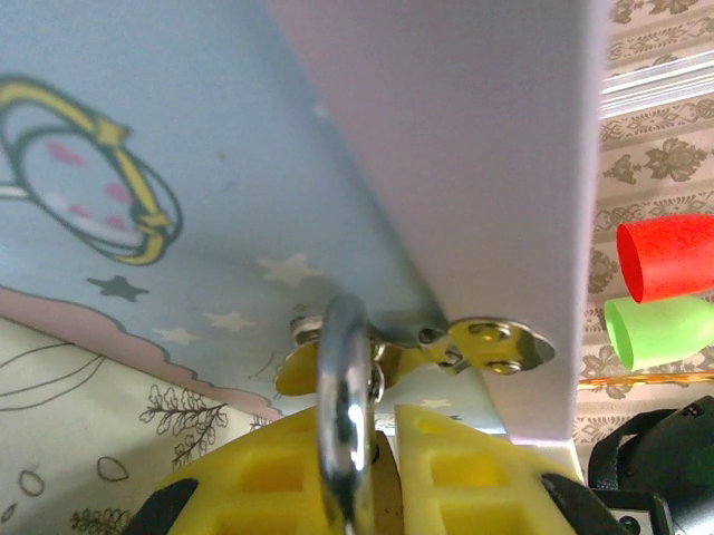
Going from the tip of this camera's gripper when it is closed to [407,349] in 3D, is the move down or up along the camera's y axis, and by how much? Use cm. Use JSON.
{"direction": "up", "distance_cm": 2.0}

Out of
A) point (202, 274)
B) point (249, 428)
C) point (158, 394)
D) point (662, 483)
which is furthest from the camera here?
point (662, 483)

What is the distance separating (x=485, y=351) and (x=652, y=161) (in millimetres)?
702

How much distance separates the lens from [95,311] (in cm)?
6.3

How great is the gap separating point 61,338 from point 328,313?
4.5 centimetres

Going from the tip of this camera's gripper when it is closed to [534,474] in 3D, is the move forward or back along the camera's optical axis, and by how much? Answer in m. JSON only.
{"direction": "back", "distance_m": 0.031}

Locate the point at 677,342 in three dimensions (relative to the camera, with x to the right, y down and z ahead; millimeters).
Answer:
(337, 79, 458)

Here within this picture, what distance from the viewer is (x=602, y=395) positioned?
1.856 ft

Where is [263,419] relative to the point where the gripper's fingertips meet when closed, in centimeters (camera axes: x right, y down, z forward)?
(-2.8, 0.6, 2.1)

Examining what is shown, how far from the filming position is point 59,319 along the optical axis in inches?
2.55

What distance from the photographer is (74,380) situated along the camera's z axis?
7.0 centimetres

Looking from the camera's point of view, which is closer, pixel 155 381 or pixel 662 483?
pixel 155 381

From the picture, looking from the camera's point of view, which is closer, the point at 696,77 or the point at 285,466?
the point at 285,466

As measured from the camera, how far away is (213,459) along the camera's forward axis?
6.9 cm

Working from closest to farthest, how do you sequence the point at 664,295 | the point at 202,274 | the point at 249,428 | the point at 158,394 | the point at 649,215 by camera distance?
the point at 202,274
the point at 158,394
the point at 249,428
the point at 664,295
the point at 649,215

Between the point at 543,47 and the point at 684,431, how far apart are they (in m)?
0.228

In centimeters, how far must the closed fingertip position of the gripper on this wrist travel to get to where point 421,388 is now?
1.4

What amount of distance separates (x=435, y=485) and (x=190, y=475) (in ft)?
0.121

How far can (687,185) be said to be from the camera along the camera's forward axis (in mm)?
594

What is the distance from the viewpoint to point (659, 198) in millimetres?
603

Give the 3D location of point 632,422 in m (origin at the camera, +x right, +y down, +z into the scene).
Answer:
(0.139, 0.079, 0.220)

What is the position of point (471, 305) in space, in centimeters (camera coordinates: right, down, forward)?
(1.5, 0.5, 6.0)

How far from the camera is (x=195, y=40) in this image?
0.106ft

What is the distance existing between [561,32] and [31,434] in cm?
8.2

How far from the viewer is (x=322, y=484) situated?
2.27 inches

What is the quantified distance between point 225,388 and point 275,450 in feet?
0.085

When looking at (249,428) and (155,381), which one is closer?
(155,381)
